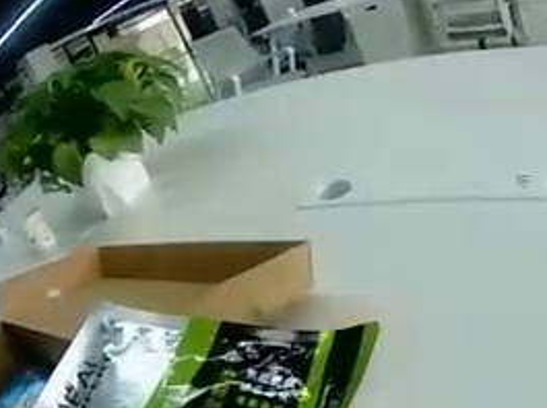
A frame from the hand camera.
Let me know the depth of the box near x=147, y=264. (in cm) Answer in a sentence.
The estimated depth of the box near x=147, y=264 from the camera is 45.5 cm.
distance camera the flat socket strip near x=426, y=190
(in cm) Answer in a sentence.
The distance from the camera to the flat socket strip near x=426, y=190 is 43.7 cm.
Not the pixel distance, the real one: how far is the flat socket strip near x=426, y=190 from the potted plant near x=91, y=124? (in cm) Answer in a sentence.
As the crow flies, the flat socket strip near x=426, y=190 to the potted plant near x=91, y=124 is 52.3 cm.
Distance of the spot at x=294, y=351 relative to the box near x=147, y=264? (in cm) Answer in a sentence.
The estimated distance from the spot at x=294, y=351 to the box near x=147, y=264 is 33.8 cm.
How far would I have to move to get from the spot at x=157, y=27 to the spot at x=475, y=134 in a straight line? (in cm) Answer in a sentence.
The direct distance between the spot at x=157, y=27 and the spot at x=475, y=134 works out to 624.0 cm.
What's the range from the camera to the potted plant near x=91, y=124? (in cm) Answer in a sentence.
In camera coordinates, the potted plant near x=91, y=124 has a depth of 66.9 cm.
